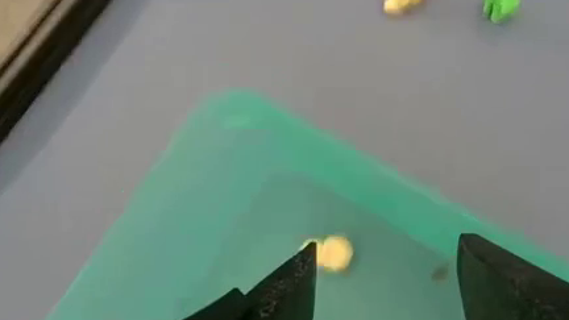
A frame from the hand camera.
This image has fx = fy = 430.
How far does the cream trinket @ (333, 253) lie from the point of view of this shot? Answer: 19.0 cm
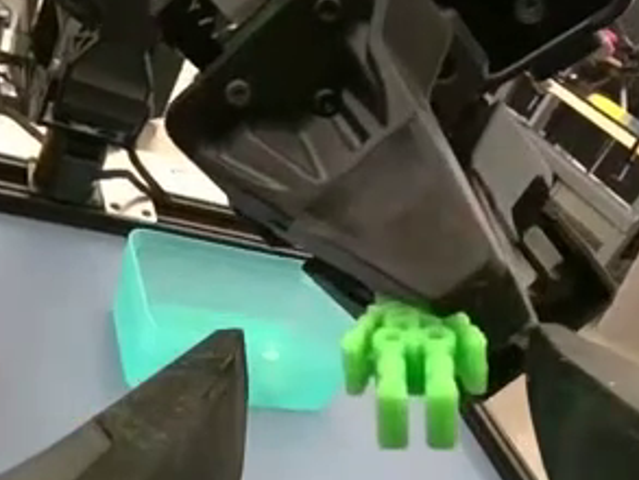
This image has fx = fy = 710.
How far does the spot at (90, 147) lie from the point of view of this shot? Answer: 63.9 cm
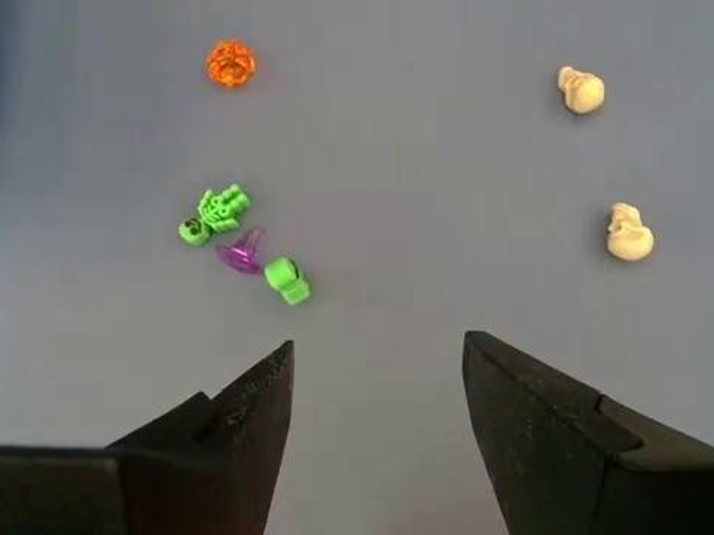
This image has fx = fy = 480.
How far does the spot at (481, 39) lie from the point of view of this shot? Answer: 23.8 cm
